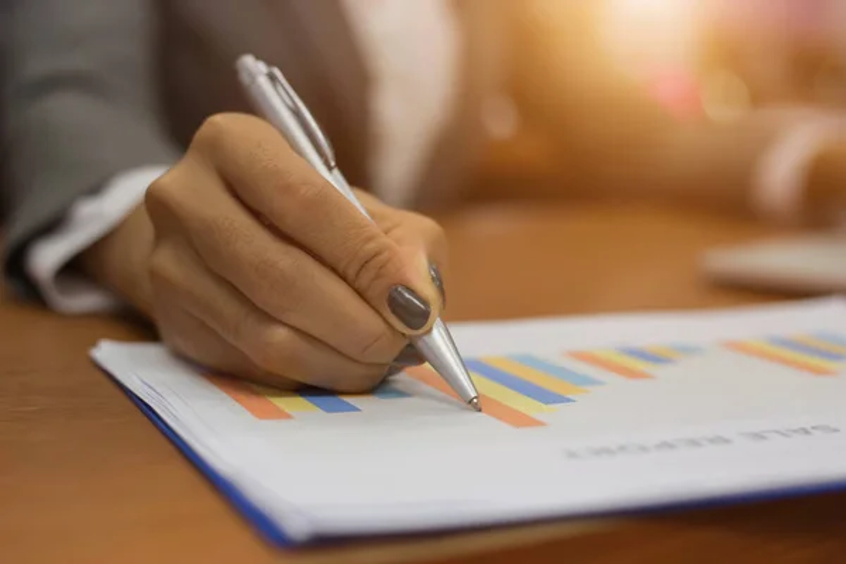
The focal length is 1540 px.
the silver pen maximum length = 134 millimeters
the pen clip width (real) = 4 millimeters
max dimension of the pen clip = 38 millimeters
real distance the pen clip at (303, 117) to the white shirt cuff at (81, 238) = 142 millimeters
